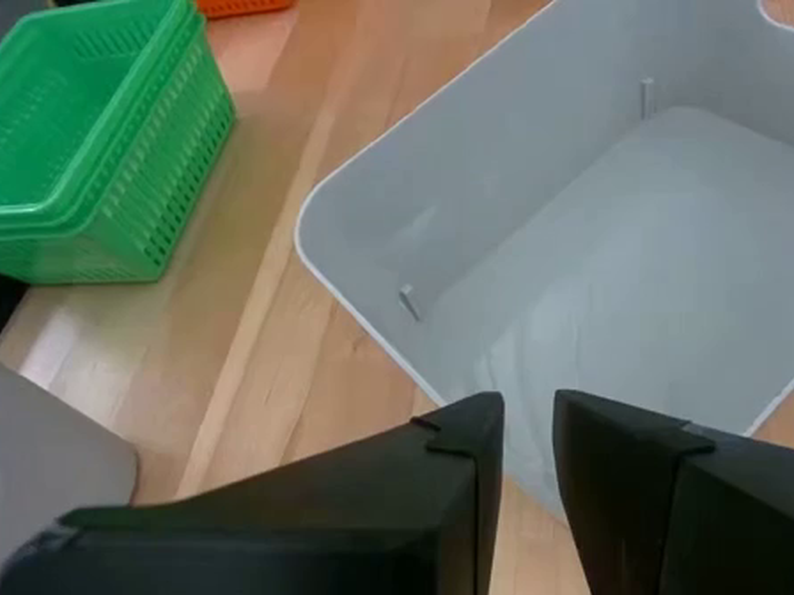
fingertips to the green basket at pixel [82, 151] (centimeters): 24.6
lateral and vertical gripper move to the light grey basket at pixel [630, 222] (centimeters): right by 5.8; up by 1.2
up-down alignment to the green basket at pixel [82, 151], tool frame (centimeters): up by 4.2
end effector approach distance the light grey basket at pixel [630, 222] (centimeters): 15.7
